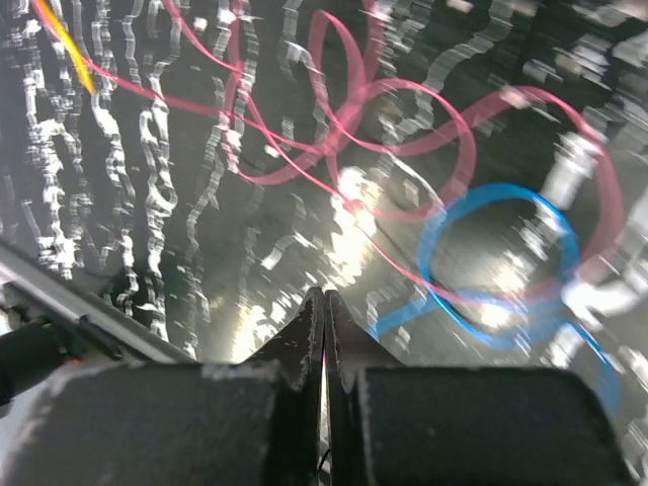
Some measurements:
point (577, 281) distance to camera: 186 millimetres
point (263, 48) vs point (77, 337) nearer: point (263, 48)
true distance point (279, 356) to point (577, 281): 163 millimetres
straight-line distance point (233, 153) to point (263, 48): 67 millimetres
depth reading for point (33, 346): 399 millimetres
point (419, 152)-point (233, 153) closer to camera: point (419, 152)
